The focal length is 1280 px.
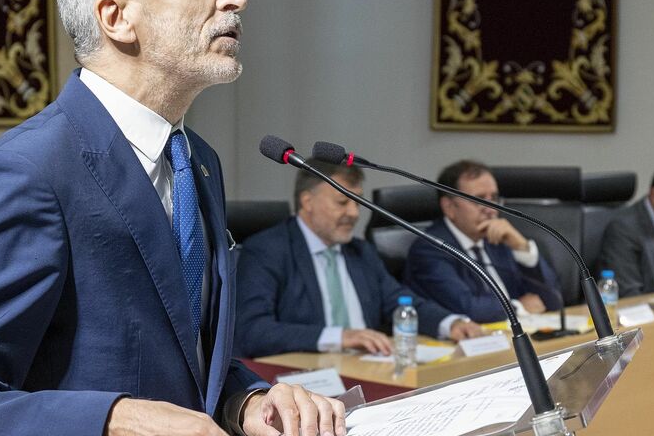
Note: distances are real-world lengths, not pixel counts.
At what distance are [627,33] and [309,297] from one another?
13.7 ft

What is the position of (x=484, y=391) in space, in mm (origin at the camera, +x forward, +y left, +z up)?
(1232, -152, -167)

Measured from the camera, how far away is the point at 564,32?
7.62m

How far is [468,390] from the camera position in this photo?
127 centimetres

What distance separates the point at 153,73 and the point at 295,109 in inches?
301

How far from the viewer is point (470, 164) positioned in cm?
460

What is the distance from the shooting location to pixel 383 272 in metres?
4.31

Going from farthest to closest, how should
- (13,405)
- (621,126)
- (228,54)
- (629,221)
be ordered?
(621,126)
(629,221)
(228,54)
(13,405)

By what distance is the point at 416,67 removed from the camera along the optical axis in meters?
8.28

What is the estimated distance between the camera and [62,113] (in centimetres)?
121

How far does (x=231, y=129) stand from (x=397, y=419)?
8.00 m

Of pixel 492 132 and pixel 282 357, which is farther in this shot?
pixel 492 132

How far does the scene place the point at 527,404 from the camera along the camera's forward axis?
104 centimetres

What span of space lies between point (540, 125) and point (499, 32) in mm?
627

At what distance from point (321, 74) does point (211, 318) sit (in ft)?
24.8

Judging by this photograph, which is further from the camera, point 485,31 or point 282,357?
point 485,31

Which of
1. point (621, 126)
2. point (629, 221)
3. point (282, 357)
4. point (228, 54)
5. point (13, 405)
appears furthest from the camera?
point (621, 126)

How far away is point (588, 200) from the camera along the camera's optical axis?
5.81 meters

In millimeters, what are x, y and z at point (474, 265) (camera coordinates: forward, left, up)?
(1146, -132, -43)

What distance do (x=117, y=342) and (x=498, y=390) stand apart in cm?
36

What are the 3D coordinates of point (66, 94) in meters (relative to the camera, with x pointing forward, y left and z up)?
(1.23, 0.25, 0.12)

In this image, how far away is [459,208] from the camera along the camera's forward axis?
4.54 meters

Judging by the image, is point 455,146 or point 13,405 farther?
point 455,146
